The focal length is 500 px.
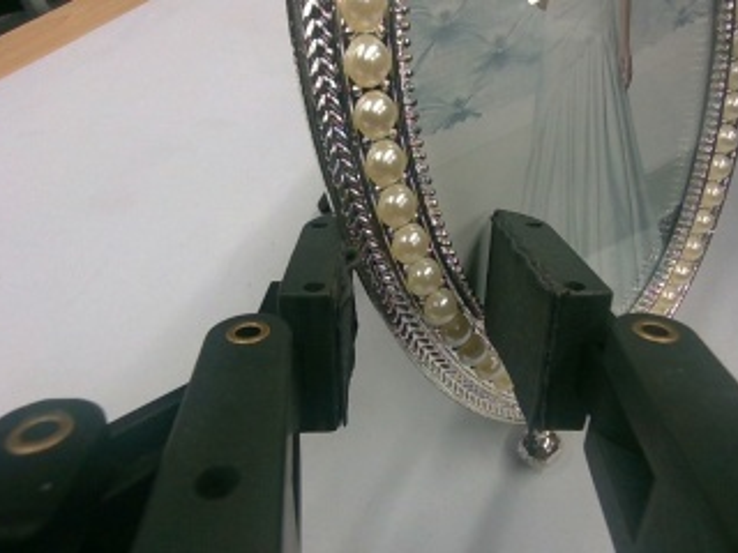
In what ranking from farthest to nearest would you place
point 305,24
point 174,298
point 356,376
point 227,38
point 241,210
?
point 227,38 → point 241,210 → point 174,298 → point 356,376 → point 305,24

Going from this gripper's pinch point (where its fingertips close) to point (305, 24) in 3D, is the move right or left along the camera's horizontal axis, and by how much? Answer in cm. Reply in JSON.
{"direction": "left", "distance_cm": 1.9}

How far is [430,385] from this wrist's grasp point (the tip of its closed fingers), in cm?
6.5

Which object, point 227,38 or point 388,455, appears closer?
point 388,455

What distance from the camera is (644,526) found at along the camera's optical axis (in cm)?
6.0

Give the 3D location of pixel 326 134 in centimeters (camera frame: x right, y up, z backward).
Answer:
(-0.7, 2.4, -8.4)

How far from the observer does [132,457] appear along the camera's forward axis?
6.6cm

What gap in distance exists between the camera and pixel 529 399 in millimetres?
86

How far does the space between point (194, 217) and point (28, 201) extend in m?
0.078

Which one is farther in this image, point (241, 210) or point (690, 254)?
point (241, 210)

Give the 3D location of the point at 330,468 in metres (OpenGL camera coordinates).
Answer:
(-0.011, -0.055, -0.144)

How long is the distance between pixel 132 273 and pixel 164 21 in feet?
0.721

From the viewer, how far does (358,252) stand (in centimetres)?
9.3

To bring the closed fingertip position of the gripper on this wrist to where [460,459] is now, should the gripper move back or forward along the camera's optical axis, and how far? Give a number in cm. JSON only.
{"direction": "forward", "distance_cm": 3.6}

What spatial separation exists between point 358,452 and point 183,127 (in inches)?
7.40

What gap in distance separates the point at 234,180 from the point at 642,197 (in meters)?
0.164

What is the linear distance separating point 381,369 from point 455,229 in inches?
2.83

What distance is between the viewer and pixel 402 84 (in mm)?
85

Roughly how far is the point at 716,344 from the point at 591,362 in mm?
115

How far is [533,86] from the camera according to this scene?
0.352 ft

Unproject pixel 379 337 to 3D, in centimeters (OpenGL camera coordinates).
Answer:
(0.4, -2.1, -17.1)

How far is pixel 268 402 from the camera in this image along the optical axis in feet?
0.204

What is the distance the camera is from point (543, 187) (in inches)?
4.75

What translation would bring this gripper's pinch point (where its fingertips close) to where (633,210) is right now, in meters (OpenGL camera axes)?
(0.065, 0.014, -0.030)

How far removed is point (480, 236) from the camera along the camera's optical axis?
0.110 meters

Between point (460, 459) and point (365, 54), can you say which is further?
point (460, 459)

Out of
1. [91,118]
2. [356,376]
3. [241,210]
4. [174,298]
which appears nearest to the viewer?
[356,376]
